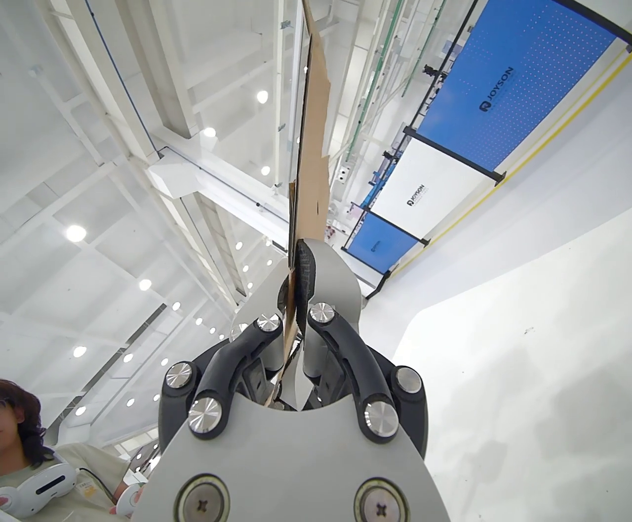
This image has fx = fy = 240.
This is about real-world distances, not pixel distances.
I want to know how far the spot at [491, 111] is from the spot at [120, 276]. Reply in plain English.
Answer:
Looks like 502 cm.
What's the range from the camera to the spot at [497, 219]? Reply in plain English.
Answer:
Looks like 198 cm.
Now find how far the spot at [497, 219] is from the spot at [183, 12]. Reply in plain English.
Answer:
Straight line: 363 cm.
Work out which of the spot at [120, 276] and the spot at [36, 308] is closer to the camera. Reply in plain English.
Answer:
The spot at [36, 308], I think.
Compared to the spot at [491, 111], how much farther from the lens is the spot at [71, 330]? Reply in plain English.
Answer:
142 cm more distance.
